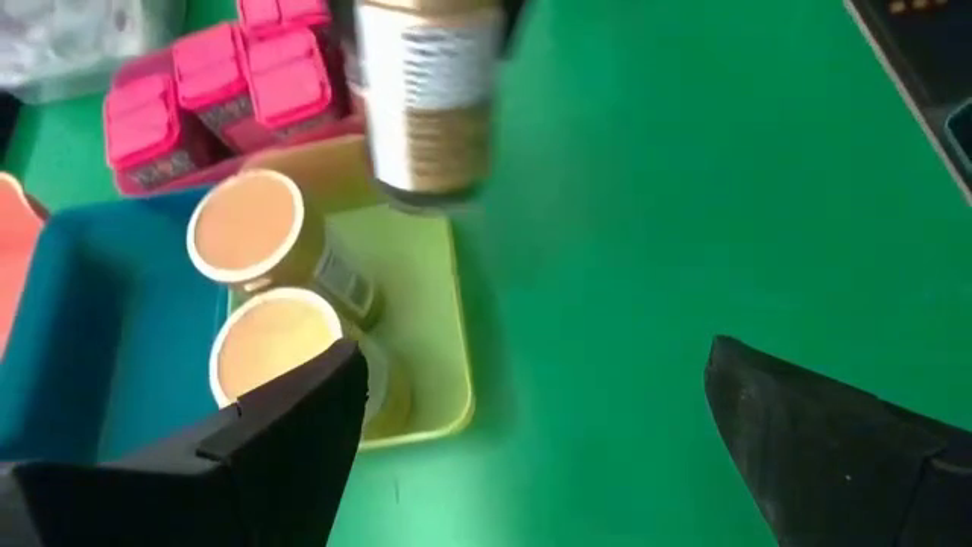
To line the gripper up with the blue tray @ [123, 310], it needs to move 27.8 cm left.
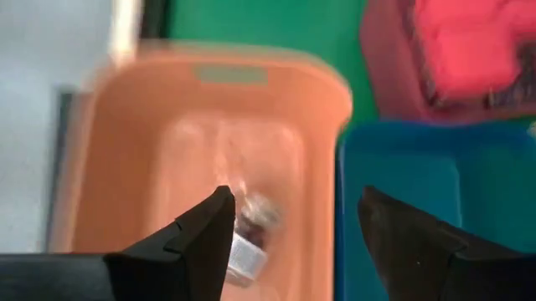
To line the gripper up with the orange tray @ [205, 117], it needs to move 6.5 cm left.
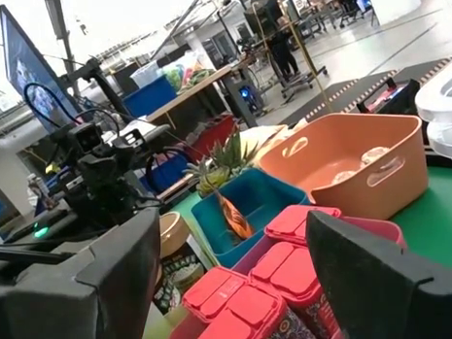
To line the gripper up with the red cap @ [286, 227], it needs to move 6.1 cm right.
